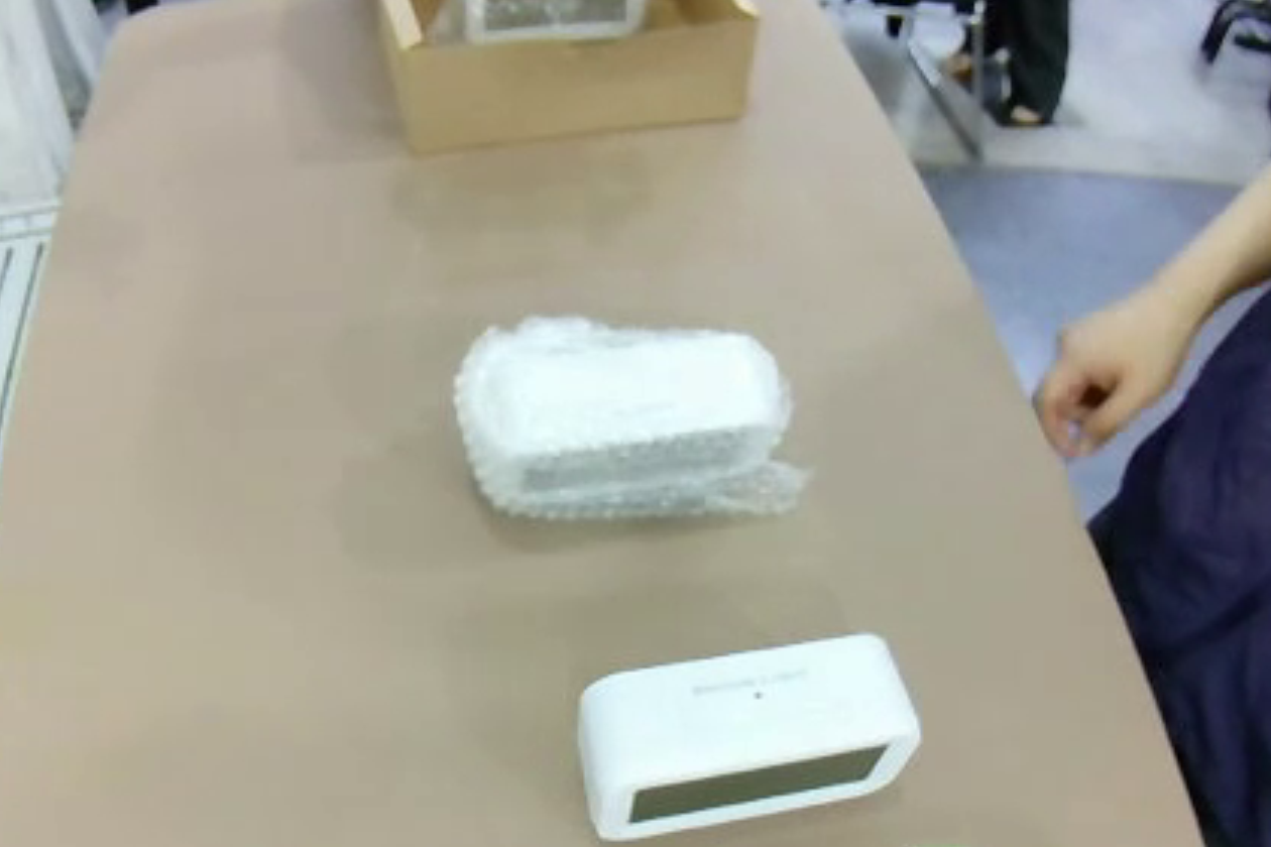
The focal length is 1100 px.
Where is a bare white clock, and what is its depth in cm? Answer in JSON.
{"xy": [748, 736], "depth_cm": 42.3}
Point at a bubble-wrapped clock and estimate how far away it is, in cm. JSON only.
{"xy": [621, 418], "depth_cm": 49.6}
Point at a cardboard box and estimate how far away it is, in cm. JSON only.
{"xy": [473, 86], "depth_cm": 67.1}
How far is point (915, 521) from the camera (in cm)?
56.9
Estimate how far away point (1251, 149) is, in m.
2.367
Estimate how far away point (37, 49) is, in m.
1.726
